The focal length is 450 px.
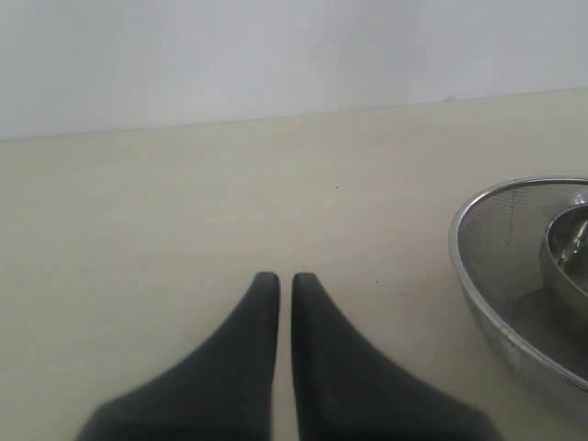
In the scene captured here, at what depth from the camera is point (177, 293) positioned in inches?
14.72

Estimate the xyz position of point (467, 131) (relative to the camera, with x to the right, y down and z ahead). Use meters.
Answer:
(0.234, -0.091, 0.610)

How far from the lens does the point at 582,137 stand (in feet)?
1.912

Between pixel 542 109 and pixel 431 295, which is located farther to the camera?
pixel 542 109

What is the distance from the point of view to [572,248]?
34.3 centimetres

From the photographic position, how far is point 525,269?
13.72 inches

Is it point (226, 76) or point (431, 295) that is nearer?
point (431, 295)

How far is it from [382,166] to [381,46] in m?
0.212

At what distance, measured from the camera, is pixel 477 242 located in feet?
1.088

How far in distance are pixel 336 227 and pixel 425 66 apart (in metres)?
0.361

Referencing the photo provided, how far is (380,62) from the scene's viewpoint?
66.4 cm

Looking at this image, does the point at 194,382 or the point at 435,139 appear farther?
the point at 435,139

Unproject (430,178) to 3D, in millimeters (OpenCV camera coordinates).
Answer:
(156, -24, 513)

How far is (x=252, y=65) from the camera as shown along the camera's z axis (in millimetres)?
642

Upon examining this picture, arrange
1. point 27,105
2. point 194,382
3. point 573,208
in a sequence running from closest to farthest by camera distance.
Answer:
point 194,382
point 573,208
point 27,105

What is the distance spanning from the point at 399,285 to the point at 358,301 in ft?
0.129

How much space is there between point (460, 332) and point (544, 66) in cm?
54.7

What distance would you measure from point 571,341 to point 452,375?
0.270 feet

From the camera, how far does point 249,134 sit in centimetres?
63.2

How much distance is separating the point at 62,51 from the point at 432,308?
0.555 meters

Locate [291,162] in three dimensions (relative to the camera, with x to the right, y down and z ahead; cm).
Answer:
(-0.1, -4.7, 56.0)

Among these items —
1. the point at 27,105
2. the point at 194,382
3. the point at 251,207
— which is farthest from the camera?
the point at 27,105

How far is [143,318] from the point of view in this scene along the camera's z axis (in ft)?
1.158
